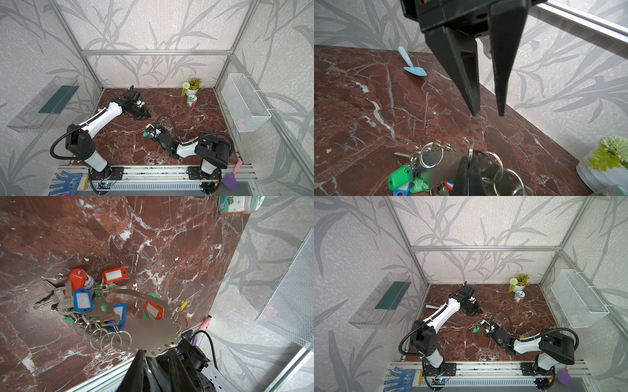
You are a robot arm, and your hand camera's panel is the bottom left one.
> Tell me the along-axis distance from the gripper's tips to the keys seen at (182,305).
about 302 mm
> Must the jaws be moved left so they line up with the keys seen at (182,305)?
no
